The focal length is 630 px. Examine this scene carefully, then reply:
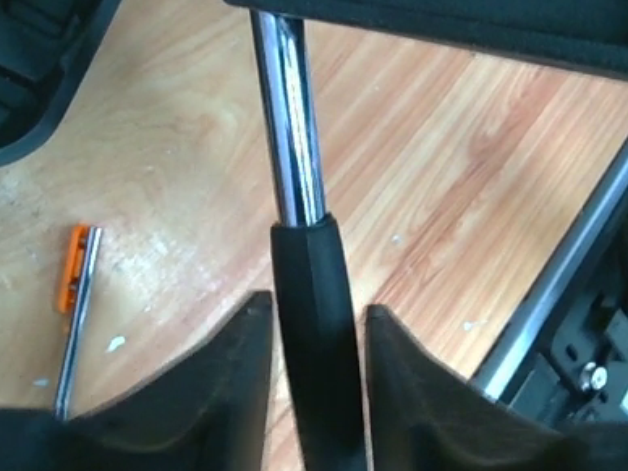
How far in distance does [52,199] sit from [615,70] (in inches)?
6.91

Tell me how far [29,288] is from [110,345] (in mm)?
33

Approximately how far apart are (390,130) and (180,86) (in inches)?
3.84

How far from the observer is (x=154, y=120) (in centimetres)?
22.7

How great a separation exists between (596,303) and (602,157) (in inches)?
3.35

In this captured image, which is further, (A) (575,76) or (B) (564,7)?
(A) (575,76)

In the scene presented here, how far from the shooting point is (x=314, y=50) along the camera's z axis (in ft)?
0.86

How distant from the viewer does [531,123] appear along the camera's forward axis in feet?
1.08

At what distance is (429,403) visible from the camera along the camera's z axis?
0.276ft

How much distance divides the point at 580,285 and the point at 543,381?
0.181ft

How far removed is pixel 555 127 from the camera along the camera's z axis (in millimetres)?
341

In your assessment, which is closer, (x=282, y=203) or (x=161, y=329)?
(x=282, y=203)

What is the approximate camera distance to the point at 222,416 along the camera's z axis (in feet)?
0.26

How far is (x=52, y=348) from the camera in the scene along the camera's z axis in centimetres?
20.7

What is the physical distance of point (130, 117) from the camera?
0.731 ft

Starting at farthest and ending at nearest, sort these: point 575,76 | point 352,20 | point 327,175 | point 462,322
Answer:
point 575,76, point 462,322, point 327,175, point 352,20

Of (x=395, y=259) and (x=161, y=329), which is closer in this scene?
(x=161, y=329)

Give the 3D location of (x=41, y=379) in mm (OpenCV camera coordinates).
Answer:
(-89, 47, 206)

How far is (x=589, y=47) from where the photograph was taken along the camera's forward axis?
0.311 feet

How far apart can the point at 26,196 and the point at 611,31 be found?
17.7 centimetres

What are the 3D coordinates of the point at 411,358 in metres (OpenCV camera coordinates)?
(0.016, 0.020, 0.103)

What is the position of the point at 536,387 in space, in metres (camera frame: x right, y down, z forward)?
(0.115, 0.079, 0.325)

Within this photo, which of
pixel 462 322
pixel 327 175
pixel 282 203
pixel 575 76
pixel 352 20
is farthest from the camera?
pixel 575 76
